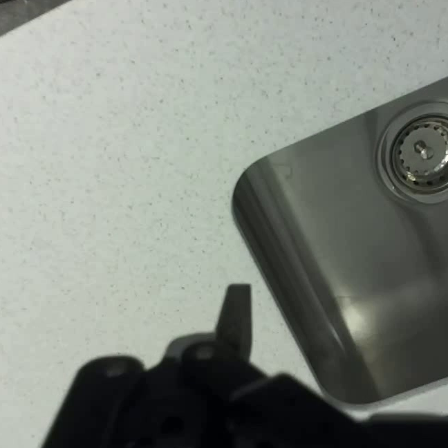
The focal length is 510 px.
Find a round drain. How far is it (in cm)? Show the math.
Location: (430, 162)
Edges: (421, 201), (441, 101)
Size in the image = sqrt((441 - 421)^2 + (201 - 101)^2) = 102 px
Actual size ≈ 11.0 cm
Distance from the camera = focal length * actual size / size in the image = 510 * 11.0 / 102 = 55.0 cm
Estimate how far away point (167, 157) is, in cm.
38.7
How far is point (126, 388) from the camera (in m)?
0.101
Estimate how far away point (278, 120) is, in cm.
37.7
